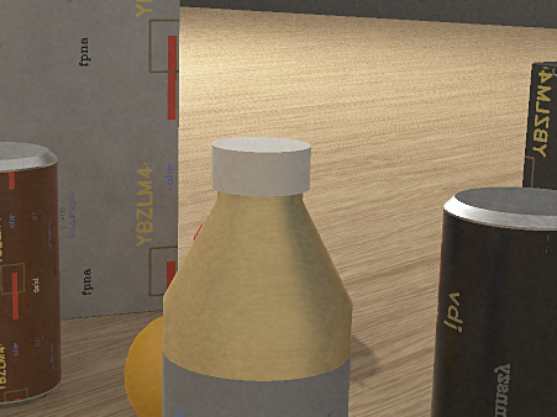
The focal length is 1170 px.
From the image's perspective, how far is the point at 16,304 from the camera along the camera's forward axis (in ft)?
1.802

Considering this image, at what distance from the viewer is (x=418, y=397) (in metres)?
0.592

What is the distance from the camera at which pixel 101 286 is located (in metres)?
0.708

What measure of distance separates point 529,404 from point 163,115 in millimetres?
323

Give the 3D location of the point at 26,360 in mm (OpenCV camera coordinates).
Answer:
(-121, 73, 558)

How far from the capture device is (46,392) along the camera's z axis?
22.47 inches

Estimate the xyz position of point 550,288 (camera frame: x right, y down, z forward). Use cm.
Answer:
(10.3, 3.0, 44.8)

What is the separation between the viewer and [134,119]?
0.694m

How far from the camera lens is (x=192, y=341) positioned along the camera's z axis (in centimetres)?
34.2

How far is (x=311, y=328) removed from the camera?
339 millimetres

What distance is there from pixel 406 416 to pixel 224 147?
264 mm

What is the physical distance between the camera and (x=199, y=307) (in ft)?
1.116

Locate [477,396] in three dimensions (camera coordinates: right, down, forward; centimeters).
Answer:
(7.9, 7.5, 46.3)

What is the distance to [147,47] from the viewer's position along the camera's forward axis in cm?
68.9

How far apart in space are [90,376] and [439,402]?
0.207m
